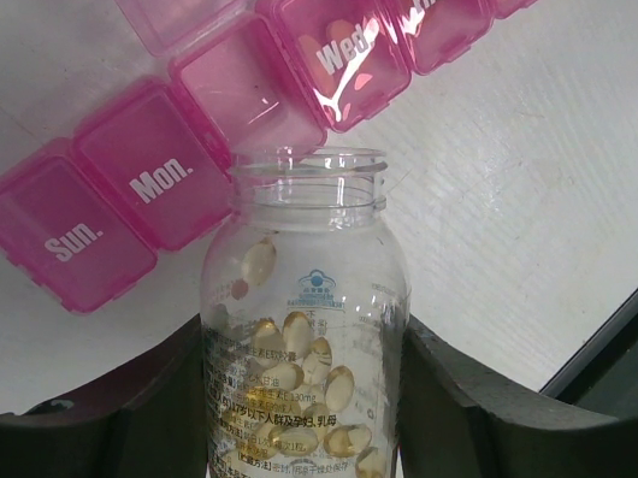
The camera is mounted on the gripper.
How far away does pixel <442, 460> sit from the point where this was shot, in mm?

84 mm

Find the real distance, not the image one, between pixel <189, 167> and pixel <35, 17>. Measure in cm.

5.0 cm

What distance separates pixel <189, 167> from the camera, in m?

0.120 m

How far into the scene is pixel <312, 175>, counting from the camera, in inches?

3.9 in

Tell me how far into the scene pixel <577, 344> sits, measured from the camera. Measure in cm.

26.0 cm

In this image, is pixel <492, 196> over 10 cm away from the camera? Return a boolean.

true

